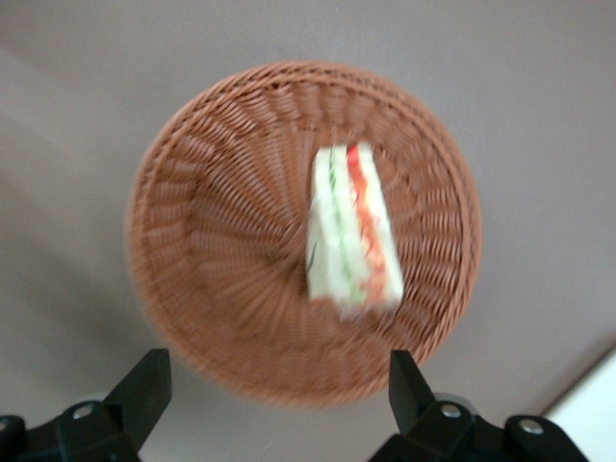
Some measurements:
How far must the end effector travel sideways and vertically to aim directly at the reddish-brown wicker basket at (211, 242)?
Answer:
8 cm left, 1 cm up.
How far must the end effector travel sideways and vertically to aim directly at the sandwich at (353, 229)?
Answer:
4 cm right, 4 cm up.
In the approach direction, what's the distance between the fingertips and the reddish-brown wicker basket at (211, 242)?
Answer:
About 20 cm.
